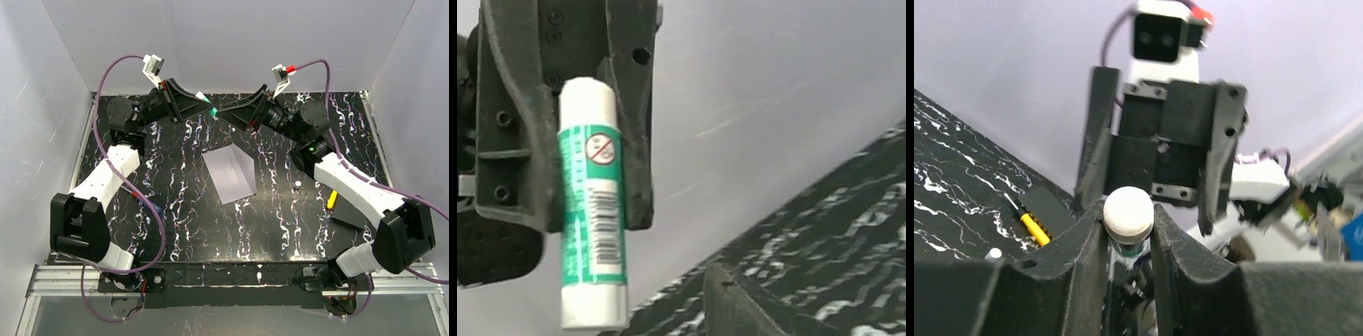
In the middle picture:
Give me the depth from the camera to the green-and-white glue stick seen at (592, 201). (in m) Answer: 0.16 metres.
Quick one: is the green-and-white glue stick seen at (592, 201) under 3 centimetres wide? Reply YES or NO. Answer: YES.
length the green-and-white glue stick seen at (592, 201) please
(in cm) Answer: 8 centimetres.
